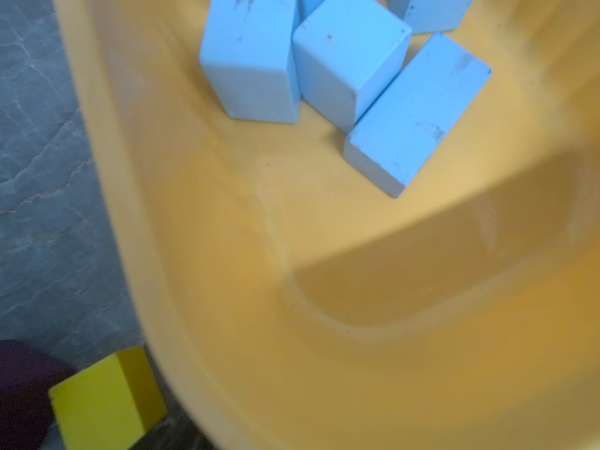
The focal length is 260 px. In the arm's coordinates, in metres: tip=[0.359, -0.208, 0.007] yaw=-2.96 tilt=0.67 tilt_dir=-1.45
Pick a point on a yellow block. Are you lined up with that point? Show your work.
Yellow block: at (107, 403)
Spot straight below the gripper: (331, 380)
Gap right in the image ≈ -0.076 m
Gap up in the image ≈ -0.003 m
Image right, in the arm's axes = (cos(yaw), sin(yaw)) = (cos(-2.96), sin(-2.96)) = (-0.984, -0.181)
Image up, in the arm's axes = (-sin(yaw), cos(yaw)) = (0.181, -0.984)
Move = gap right × image right + gap up × image up = -0.076 × (-0.984, -0.181) + (-0.003) × (0.181, -0.984) = (0.074, 0.017) m
Target = tip + move = (0.359, -0.208) + (0.074, 0.017) = (0.433, -0.191) m
Length of the move = √(0.074² + 0.017²) = 0.076 m
Lined up (within 0.02 m)? 0.076 ≥ 0.02, so no
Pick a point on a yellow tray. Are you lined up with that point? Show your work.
Yellow tray: at (415, 292)
Spot straight below the gripper: (331, 380)
Gap right in the image ≈ 0.033 m
Gap up in the image ≈ 0.031 m
Image right, in the arm's axes = (cos(yaw), sin(yaw)) = (cos(-2.96), sin(-2.96)) = (-0.984, -0.181)
Image up, in the arm's axes = (-sin(yaw), cos(yaw)) = (0.181, -0.984)
Move = gap right × image right + gap up × image up = 0.033 × (-0.984, -0.181) + 0.031 × (0.181, -0.984) = (-0.027, -0.036) m
Target = tip + move = (0.359, -0.208) + (-0.027, -0.036) = (0.332, -0.244) m
Length of the move = √((-0.027)² + (-0.036)²) = 0.045 m
Lined up (within 0.02 m)? 0.045 ≥ 0.02, so no
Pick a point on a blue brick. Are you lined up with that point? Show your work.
Blue brick: at (350, 41)
Spot straight below the gripper: (331, 380)
Gap right in the image ≈ 0.005 m
Gap up in the image ≈ 0.109 m
Image right, in the arm's axes = (cos(yaw), sin(yaw)) = (cos(-2.96), sin(-2.96)) = (-0.984, -0.181)
Image up, in the arm's axes = (-sin(yaw), cos(yaw)) = (0.181, -0.984)
Move = gap right × image right + gap up × image up = 0.005 × (-0.984, -0.181) + 0.109 × (0.181, -0.984) = (0.015, -0.108) m
Target = tip + move = (0.359, -0.208) + (0.015, -0.108) = (0.374, -0.316) m
Length of the move = √(0.015² + (-0.108)²) = 0.109 m
Lined up (within 0.02 m)? 0.109 ≥ 0.02, so no
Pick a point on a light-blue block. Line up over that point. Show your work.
Light-blue block: at (410, 119)
Spot straight below the gripper: (331, 380)
Gap right in the image ≈ 0.029 m
Gap up in the image ≈ 0.091 m
Image right, in the arm's axes = (cos(yaw), sin(yaw)) = (cos(-2.96), sin(-2.96)) = (-0.984, -0.181)
Image up, in the arm's axes = (-sin(yaw), cos(yaw)) = (0.181, -0.984)
Move = gap right × image right + gap up × image up = 0.029 × (-0.984, -0.181) + 0.091 × (0.181, -0.984) = (-0.012, -0.095) m
Target = tip + move = (0.359, -0.208) + (-0.012, -0.095) = (0.347, -0.303) m
Length of the move = √((-0.012)² + (-0.095)²) = 0.096 m
Lined up to begin with (within 0.02 m)? 0.096 ≥ 0.02, so no
